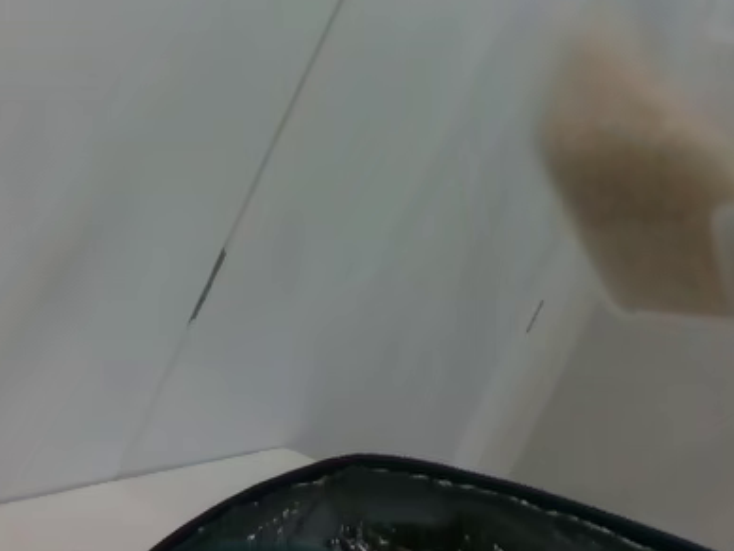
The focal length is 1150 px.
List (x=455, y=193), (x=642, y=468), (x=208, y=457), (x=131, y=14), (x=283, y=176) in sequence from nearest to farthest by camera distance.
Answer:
(x=131, y=14), (x=283, y=176), (x=208, y=457), (x=455, y=193), (x=642, y=468)

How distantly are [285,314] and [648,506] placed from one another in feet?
3.17

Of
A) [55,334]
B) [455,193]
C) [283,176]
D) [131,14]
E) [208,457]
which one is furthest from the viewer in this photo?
[455,193]

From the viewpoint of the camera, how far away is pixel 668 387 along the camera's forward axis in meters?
1.54

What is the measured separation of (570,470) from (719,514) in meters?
0.19

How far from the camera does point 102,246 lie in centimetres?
51.8

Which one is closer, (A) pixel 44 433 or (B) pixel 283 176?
(A) pixel 44 433

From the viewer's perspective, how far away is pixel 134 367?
0.60m

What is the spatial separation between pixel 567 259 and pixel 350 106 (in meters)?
0.66

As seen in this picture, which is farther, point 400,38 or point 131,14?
point 400,38

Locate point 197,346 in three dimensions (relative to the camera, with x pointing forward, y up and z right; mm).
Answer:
(642, -40, -95)

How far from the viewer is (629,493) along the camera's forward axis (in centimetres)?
155.9

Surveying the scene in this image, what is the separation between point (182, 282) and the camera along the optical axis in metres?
0.59

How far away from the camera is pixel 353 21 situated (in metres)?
0.61

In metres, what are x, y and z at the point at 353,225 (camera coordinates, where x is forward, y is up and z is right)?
(0.742, 0.032, -0.008)

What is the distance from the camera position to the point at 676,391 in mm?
1538

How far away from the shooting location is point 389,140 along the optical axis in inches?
28.53

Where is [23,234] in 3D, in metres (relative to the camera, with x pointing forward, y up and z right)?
(0.467, 0.017, -0.141)

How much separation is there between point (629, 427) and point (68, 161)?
3.985 feet

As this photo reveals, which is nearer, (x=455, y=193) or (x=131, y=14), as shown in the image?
(x=131, y=14)

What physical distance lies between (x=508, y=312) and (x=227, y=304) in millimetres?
573

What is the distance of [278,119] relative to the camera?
23.48 inches

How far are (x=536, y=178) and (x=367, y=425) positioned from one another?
26.9cm
